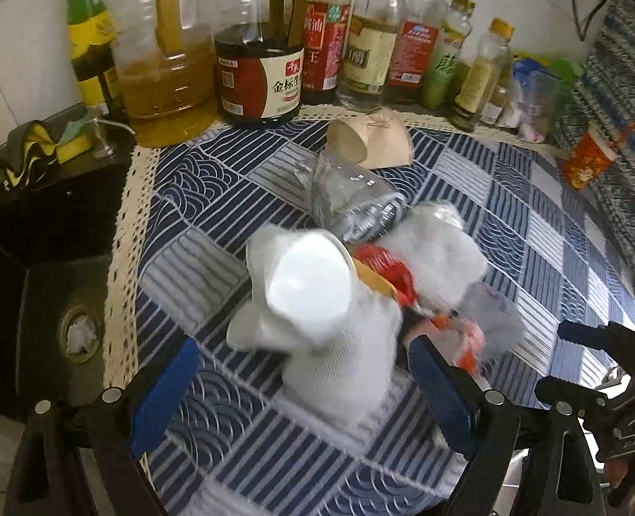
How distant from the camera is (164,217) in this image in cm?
22.9

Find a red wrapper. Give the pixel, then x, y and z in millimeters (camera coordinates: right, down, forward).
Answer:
[385,268], at (45, 7, 180)

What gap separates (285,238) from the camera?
0.442 ft

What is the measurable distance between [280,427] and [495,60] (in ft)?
1.621

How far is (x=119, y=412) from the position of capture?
2.27 inches

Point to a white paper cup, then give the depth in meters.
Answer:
(304,287), 0.128 meters

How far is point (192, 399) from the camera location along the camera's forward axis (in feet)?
0.544

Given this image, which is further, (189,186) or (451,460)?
(189,186)

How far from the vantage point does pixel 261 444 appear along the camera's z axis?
15.9 cm

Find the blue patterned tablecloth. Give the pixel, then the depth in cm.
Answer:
(231, 196), 25.3 cm

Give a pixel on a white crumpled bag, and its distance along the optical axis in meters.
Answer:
[340,359], 0.148 meters

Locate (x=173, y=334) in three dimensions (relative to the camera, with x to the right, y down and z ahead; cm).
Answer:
(-10.8, 5.7, 18.5)

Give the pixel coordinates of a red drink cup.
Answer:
(585, 164)

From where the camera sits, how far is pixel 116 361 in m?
0.165

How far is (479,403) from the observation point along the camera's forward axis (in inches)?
2.70

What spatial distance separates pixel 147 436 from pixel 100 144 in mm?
359

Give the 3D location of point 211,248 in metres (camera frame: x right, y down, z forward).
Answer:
(-0.089, -0.008, 0.224)

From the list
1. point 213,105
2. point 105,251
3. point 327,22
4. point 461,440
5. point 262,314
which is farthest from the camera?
point 105,251

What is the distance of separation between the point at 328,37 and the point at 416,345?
328 mm

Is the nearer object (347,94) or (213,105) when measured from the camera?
(213,105)

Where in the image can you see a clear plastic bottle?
(349, 200)

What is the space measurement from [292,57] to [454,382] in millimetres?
304

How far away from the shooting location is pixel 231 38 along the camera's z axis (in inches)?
8.40
